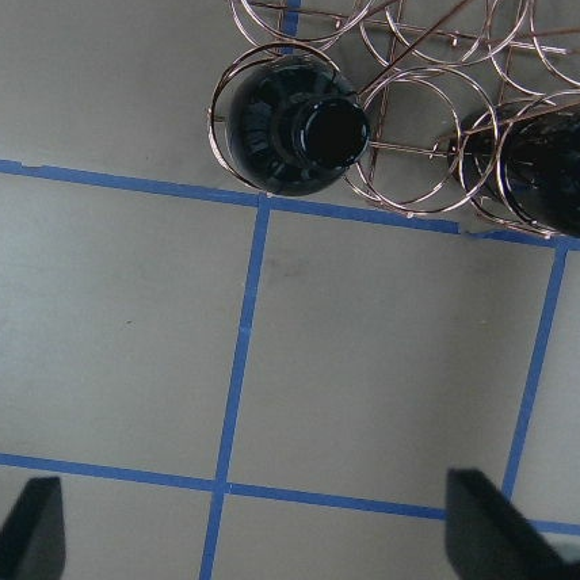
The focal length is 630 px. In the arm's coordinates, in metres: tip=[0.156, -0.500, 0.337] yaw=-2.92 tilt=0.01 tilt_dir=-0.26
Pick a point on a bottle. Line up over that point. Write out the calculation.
Bottle: pixel (298, 125)
Spot straight below the gripper: (222, 289)
Gap right in the picture ≈ 0.025 m
Gap up in the picture ≈ 0.100 m
Picture right, in the arm's axes = (cos(yaw), sin(yaw)) = (cos(-2.92), sin(-2.92)) = (-0.976, -0.220)
Picture up, in the arm's axes = (-sin(yaw), cos(yaw)) = (0.220, -0.976)
Move = gap right × picture right + gap up × picture up = 0.025 × (-0.976, -0.220) + 0.100 × (0.220, -0.976) = (-0.002, -0.103) m
Target = tip + move = (0.156, -0.500) + (-0.002, -0.103) = (0.154, -0.603) m
Distance to move = √((-0.002)² + (-0.103)²) = 0.103 m
Lined up before the move (within 0.02 m)? 0.103 ≥ 0.02, so no
